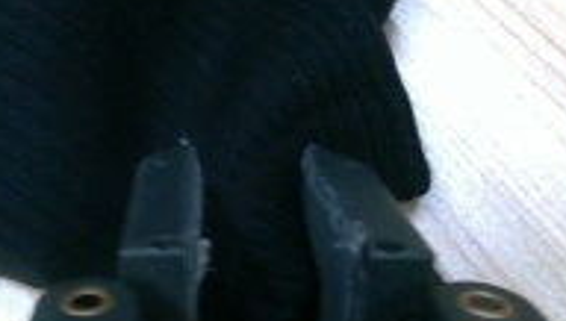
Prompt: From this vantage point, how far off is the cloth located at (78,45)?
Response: around 9.0 cm

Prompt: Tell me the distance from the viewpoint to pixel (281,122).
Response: around 9.5 cm

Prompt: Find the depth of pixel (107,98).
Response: around 9.3 cm

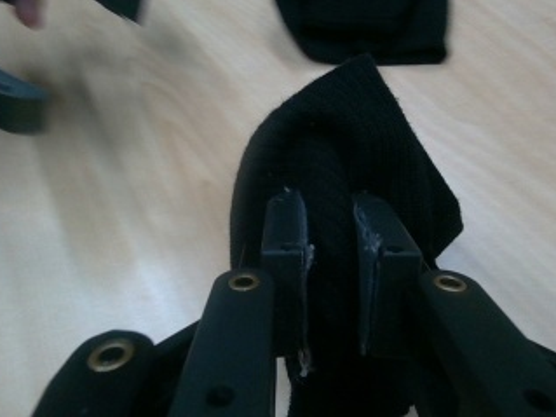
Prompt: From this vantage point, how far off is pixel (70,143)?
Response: around 21.6 cm

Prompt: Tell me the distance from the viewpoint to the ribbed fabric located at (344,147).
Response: around 9.4 cm

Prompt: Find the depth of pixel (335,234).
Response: around 8.6 cm

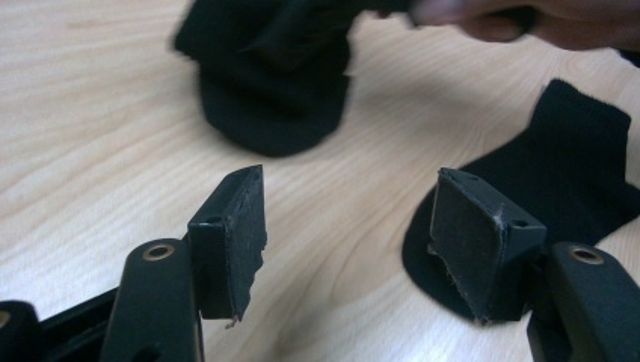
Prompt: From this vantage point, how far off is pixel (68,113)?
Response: around 16.2 cm

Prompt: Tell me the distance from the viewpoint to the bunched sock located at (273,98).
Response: around 16.7 cm

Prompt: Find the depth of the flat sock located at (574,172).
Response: around 22.3 cm

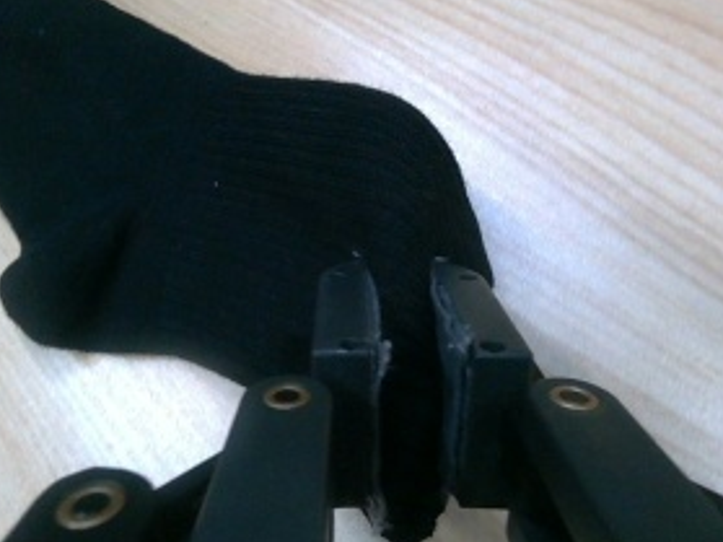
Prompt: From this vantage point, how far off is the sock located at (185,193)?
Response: around 15.7 cm

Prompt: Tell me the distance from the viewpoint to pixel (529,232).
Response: around 14.4 cm

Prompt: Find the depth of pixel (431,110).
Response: around 16.6 cm

